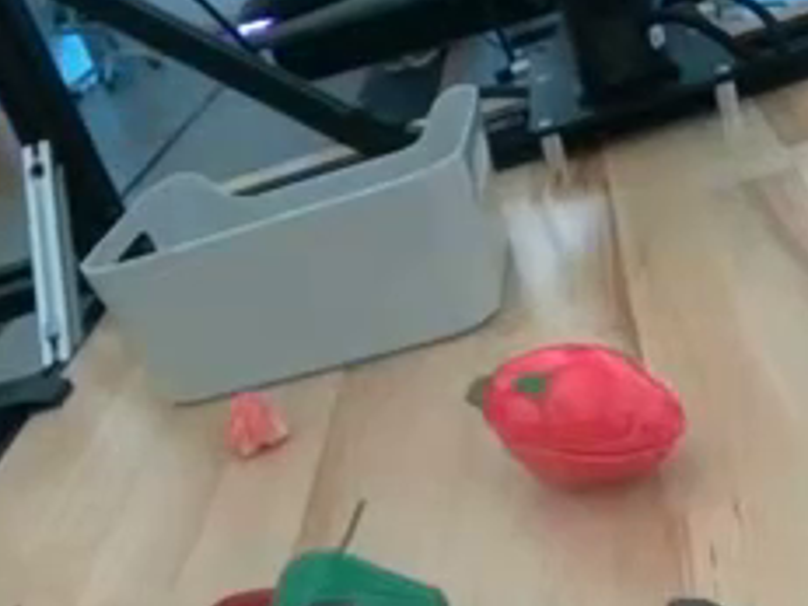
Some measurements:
Prompt: Is the red fruit located at 585,418 narrow enough relative to a 10 centimeters gripper opening? (yes/no)
Response: Yes

Prompt: Which direction must the red fruit located at 585,418 be moved, horizontally, to be centred in the photograph?
Response: Left

